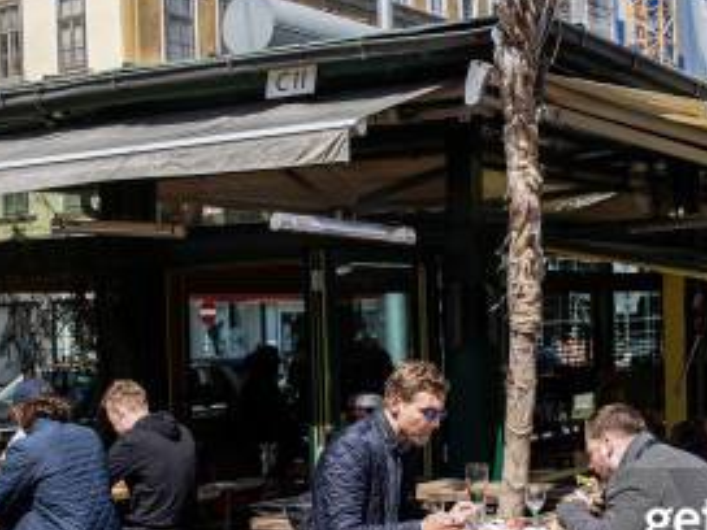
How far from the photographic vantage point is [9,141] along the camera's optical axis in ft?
28.4

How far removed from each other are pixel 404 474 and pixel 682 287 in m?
6.12

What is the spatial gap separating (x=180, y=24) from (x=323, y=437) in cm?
3186

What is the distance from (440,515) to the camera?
4526 mm

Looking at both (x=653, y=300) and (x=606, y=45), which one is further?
(x=653, y=300)

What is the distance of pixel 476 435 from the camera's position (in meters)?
7.08

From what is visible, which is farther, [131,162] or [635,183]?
[635,183]

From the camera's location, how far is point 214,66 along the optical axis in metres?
7.52

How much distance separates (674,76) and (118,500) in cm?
418

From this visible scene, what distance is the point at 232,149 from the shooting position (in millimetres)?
6765

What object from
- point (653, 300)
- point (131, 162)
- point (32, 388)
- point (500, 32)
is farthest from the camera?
point (653, 300)

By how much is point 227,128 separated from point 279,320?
1.40 metres

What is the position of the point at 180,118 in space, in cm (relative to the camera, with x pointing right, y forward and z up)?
(-96, 779, 82)

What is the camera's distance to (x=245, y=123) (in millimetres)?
7140

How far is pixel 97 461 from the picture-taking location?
20.0ft

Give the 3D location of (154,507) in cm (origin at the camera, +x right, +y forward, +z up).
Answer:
(-94, 641, -115)

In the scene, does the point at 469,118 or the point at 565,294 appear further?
the point at 565,294

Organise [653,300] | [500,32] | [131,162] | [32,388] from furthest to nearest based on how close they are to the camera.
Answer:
[653,300]
[32,388]
[131,162]
[500,32]

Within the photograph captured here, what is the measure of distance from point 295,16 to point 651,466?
4376mm

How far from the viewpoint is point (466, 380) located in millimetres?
7082

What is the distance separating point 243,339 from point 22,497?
279 cm

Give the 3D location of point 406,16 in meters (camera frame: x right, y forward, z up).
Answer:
(1.80, 45.21, 8.15)

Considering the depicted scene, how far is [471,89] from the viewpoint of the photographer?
6212mm
